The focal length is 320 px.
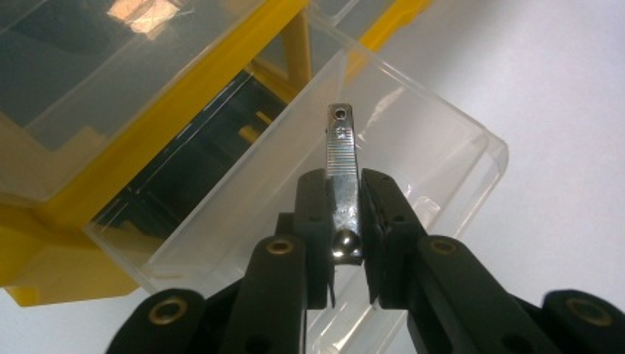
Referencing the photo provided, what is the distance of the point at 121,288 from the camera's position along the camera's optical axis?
0.14 meters

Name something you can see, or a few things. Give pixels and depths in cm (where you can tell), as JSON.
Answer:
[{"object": "nail clipper", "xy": [344, 177], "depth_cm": 9.6}, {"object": "pulled-out clear drawer", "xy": [442, 148]}]

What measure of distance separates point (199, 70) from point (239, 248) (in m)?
0.13

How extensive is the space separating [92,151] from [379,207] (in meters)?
0.09

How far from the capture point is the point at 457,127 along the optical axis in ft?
0.40

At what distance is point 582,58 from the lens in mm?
245

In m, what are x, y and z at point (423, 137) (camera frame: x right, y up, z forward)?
(0.079, 0.028, 0.227)

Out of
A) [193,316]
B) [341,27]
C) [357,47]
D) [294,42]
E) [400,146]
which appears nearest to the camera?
[193,316]

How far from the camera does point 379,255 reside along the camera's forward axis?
0.08 meters

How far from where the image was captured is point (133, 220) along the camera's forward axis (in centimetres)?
19.4

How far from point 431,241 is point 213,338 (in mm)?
52

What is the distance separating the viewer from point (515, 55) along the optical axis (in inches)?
9.69

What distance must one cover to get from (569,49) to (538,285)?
184mm

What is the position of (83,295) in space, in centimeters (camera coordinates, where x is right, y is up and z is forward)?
(-8.4, -4.4, 11.7)

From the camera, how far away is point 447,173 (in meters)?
0.22

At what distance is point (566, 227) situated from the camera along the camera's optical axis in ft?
0.69

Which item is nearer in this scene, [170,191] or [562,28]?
[170,191]
